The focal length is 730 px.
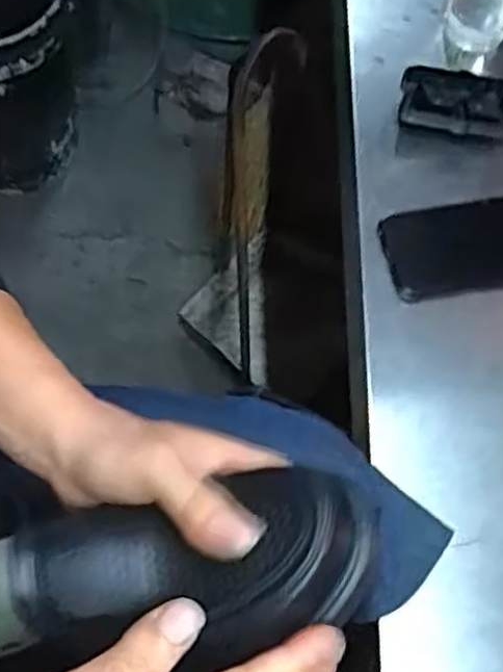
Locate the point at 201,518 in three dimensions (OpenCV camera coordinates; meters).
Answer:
(-0.022, 0.080, 0.311)

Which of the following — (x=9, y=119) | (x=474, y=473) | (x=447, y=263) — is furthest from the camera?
(x=9, y=119)

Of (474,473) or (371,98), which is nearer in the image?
(474,473)

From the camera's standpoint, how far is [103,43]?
5.606 ft

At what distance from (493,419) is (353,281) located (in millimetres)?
159

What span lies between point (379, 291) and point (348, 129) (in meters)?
0.160

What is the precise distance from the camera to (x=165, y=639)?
0.286m

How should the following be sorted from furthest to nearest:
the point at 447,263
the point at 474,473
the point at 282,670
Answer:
the point at 447,263, the point at 474,473, the point at 282,670

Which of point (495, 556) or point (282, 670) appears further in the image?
point (495, 556)

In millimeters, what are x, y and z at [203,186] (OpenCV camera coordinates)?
(-101, -296, 1553)

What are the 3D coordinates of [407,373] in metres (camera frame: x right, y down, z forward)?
(0.126, 0.033, 0.604)

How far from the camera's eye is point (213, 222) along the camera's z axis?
148.2 cm

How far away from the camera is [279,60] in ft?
4.516

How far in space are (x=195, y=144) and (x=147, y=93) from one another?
180 mm

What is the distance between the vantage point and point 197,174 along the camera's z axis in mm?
1590

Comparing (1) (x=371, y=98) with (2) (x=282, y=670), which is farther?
(1) (x=371, y=98)

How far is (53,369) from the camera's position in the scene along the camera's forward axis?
372mm

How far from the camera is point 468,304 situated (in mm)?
632

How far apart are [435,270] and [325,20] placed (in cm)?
110.3

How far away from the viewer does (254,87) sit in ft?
4.731

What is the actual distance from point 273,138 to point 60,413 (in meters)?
1.188

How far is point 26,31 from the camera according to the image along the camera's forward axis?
120.6 centimetres

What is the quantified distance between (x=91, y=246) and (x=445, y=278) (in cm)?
100.3
